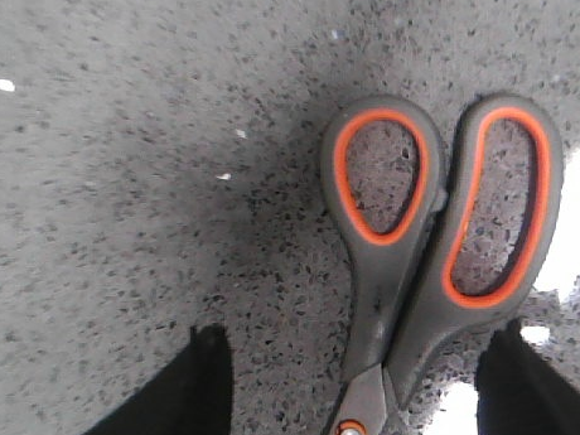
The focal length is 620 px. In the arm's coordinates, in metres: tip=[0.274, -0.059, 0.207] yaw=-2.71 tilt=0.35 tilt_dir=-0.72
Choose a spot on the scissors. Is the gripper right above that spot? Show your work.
Scissors: pixel (440, 216)
Going straight down, the gripper lands at: (388, 290)
Gap right in the picture ≈ 0.016 m
Gap up in the picture ≈ 0.025 m
Picture right, in the arm's axes = (cos(yaw), sin(yaw)) = (cos(-2.71), sin(-2.71)) = (-0.908, -0.418)
Picture up, in the arm's axes = (-sin(yaw), cos(yaw)) = (0.418, -0.908)
Move = gap right × picture right + gap up × picture up = 0.016 × (-0.908, -0.418) + 0.025 × (0.418, -0.908) = (-0.004, -0.029) m
Goal = tip + move = (0.274, -0.059) + (-0.004, -0.029) = (0.270, -0.088) m
Length of the move = √((-0.004)² + (-0.029)²) = 0.029 m
Lined up (within 0.02 m)? 0.029 ≥ 0.02, so no
